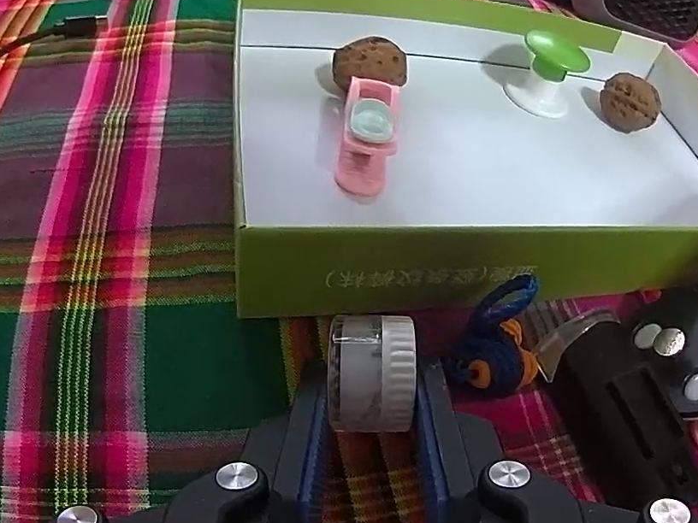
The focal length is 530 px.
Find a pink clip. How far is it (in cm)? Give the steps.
Pixel: (370, 104)
Opposite edges: (342, 133), (397, 142)
Size in the image = sqrt((397 - 342)^2 + (142 - 133)^2) = 56 px
True size ≈ 1.8 cm
Distance = focal length * true size / size in the image = 530 * 1.8 / 56 = 17.0 cm
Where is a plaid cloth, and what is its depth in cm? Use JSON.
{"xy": [5, 359], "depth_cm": 11.5}
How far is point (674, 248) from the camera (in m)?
0.15
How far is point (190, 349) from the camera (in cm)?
13.0
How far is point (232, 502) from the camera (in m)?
0.07
